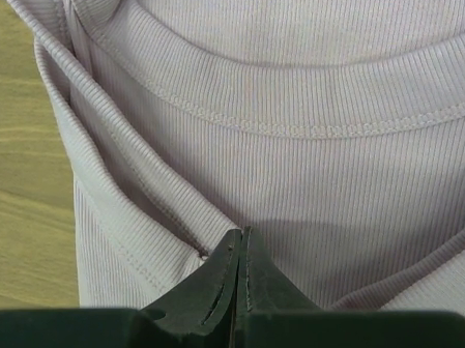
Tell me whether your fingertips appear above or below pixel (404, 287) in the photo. above
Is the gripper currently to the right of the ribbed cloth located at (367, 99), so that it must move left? no
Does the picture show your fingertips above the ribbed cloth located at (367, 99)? no
